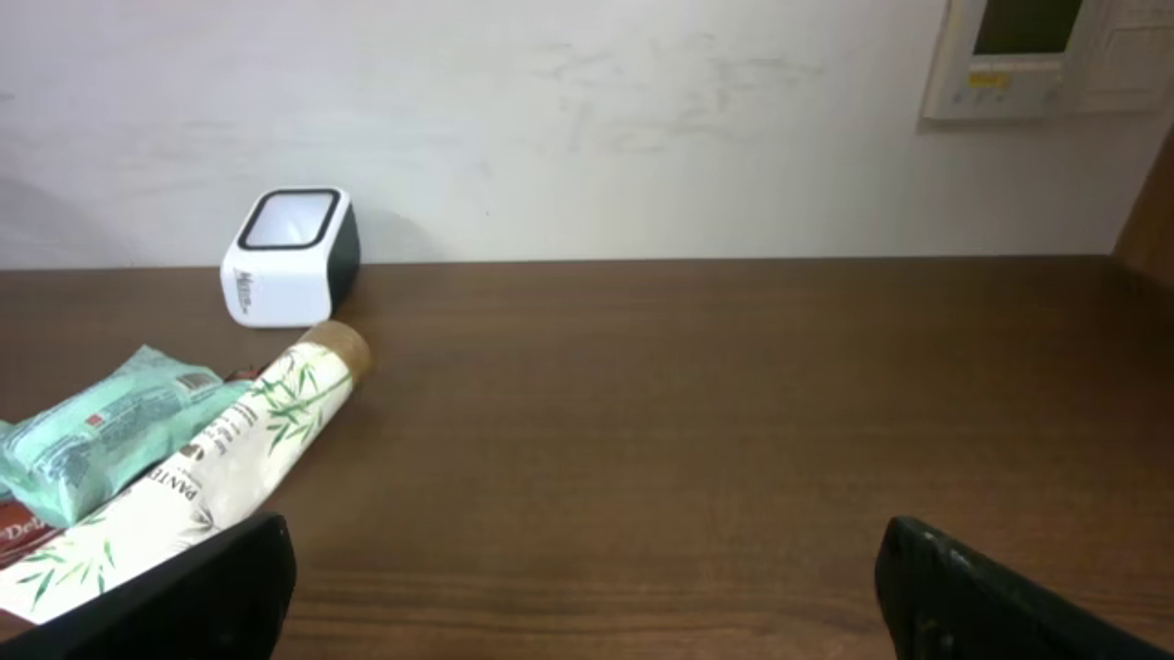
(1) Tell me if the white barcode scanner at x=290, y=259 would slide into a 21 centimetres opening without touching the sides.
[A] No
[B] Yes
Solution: [B] Yes
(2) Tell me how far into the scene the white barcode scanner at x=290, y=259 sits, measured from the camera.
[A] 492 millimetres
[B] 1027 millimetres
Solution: [A] 492 millimetres
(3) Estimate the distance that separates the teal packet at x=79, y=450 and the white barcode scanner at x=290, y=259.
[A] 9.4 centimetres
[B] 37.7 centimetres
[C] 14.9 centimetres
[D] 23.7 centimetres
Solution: [D] 23.7 centimetres
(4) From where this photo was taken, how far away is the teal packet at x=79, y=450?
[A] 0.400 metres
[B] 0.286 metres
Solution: [B] 0.286 metres
